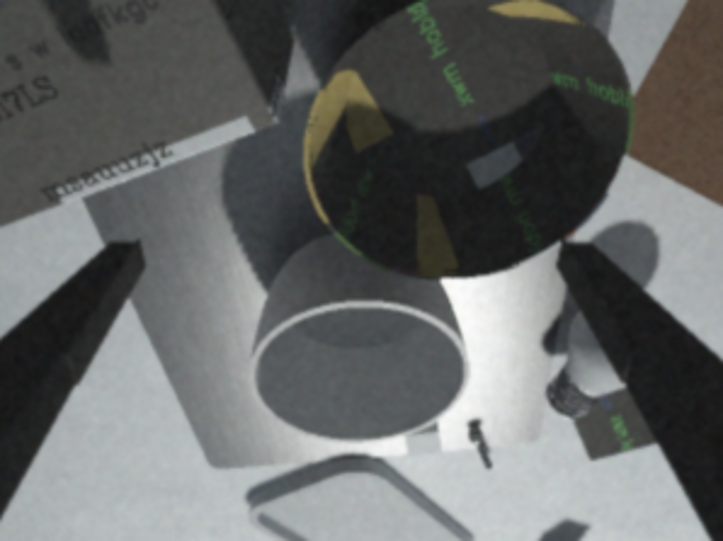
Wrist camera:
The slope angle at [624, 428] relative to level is 0 degrees.
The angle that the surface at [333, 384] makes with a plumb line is 7 degrees.
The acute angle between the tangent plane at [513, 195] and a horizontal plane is 69 degrees.
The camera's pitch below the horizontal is 48 degrees.
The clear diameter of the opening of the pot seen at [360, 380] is 9.7 cm.
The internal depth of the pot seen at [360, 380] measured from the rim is 5.5 cm.
